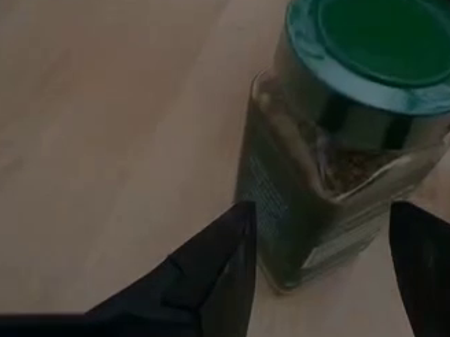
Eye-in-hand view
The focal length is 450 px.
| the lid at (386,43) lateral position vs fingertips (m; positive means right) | 0.01 |
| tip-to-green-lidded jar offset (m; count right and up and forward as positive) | 0.00, 0.04, -0.02 |
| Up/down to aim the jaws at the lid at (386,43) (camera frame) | up |
